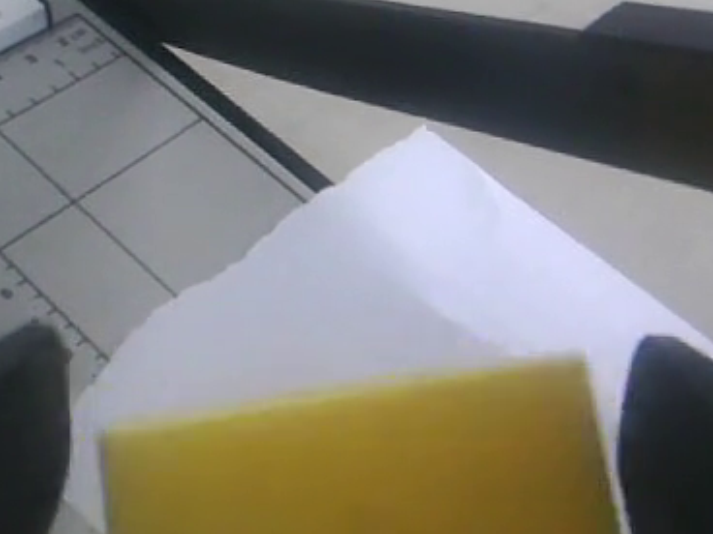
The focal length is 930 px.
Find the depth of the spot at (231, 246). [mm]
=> 216 mm, roughly.
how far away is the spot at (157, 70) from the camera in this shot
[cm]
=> Approximately 24.3 cm.
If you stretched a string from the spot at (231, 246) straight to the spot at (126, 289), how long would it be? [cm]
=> About 2.5 cm.
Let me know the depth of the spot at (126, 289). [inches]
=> 8.2 in.
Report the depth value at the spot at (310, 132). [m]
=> It's 0.289 m away.
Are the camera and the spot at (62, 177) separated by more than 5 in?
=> yes
